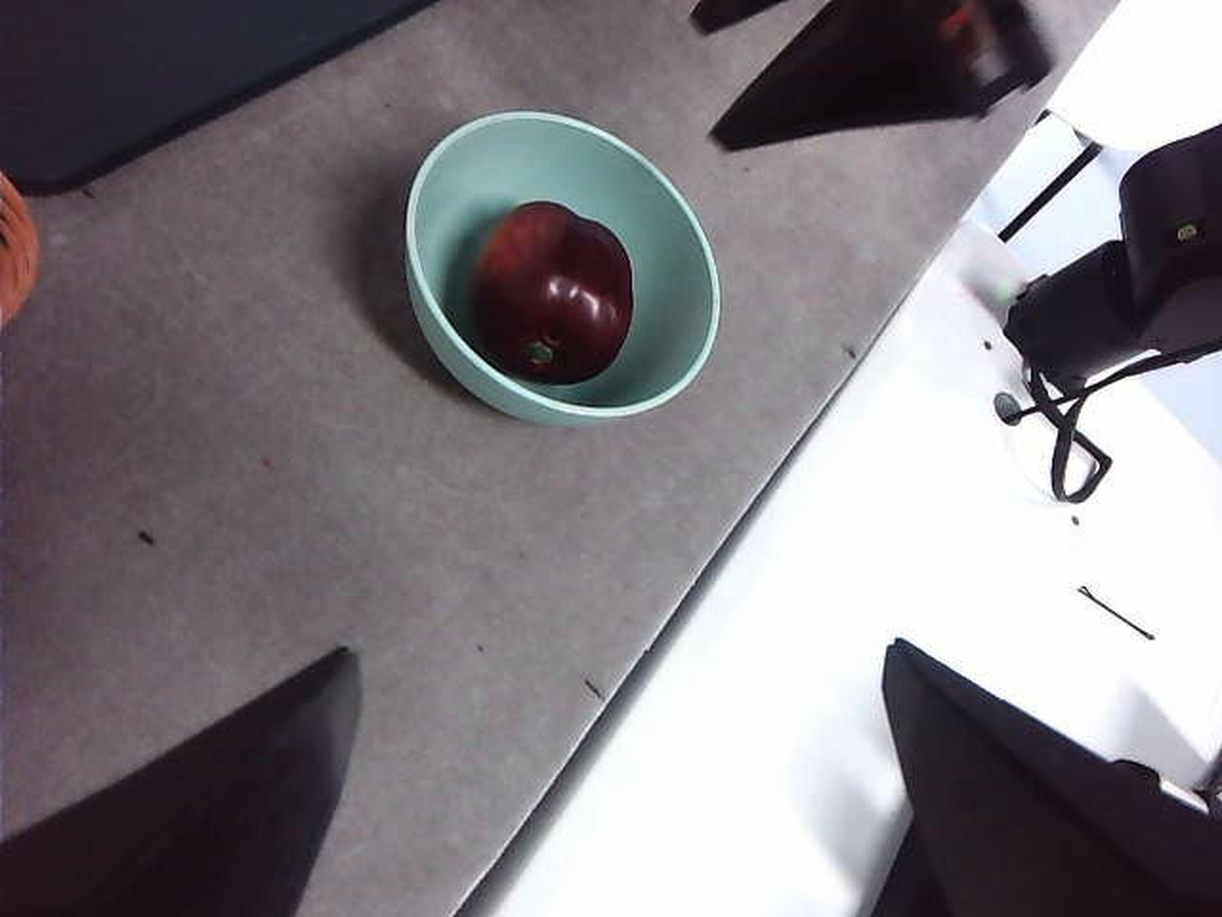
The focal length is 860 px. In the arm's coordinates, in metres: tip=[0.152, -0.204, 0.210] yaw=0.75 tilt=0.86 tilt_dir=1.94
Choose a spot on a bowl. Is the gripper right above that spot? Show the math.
Bowl: at (503, 161)
Spot straight below the gripper: (402, 772)
Gap right in the image ≈ 0.008 m
Gap up in the image ≈ 0.218 m
Image right, in the arm's axes = (cos(yaw), sin(yaw)) = (cos(0.75), sin(0.75)) = (0.732, 0.682)
Image up, in the arm's axes = (-sin(yaw), cos(yaw)) = (-0.682, 0.732)
Move = gap right × image right + gap up × image up = 0.008 × (0.732, 0.682) + 0.218 × (-0.682, 0.732) = (-0.143, 0.165) m
Target = tip + move = (0.152, -0.204) + (-0.143, 0.165) = (0.009, -0.039) m
Distance to move = √((-0.143)² + 0.165²) = 0.218 m
Lined up (within 0.02 m)? 0.218 ≥ 0.02, so no
